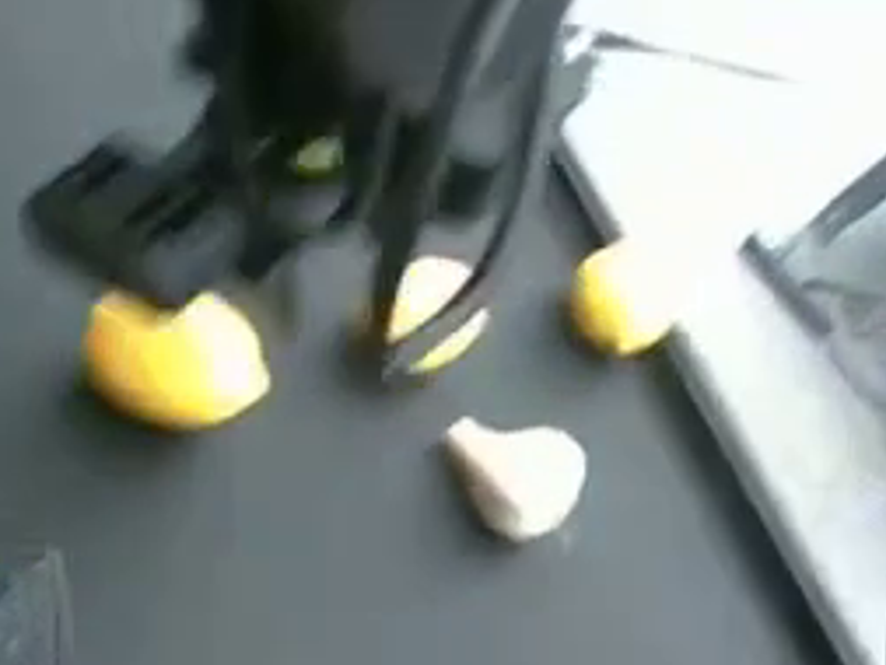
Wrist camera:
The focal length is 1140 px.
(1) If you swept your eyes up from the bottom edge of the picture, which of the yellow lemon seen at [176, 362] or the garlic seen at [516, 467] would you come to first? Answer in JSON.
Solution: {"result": "the garlic"}
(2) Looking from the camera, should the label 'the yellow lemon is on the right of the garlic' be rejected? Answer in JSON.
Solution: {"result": "yes"}
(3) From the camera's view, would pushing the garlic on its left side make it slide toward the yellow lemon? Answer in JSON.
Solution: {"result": "no"}
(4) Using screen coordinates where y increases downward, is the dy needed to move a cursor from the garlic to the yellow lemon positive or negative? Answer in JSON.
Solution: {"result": "negative"}
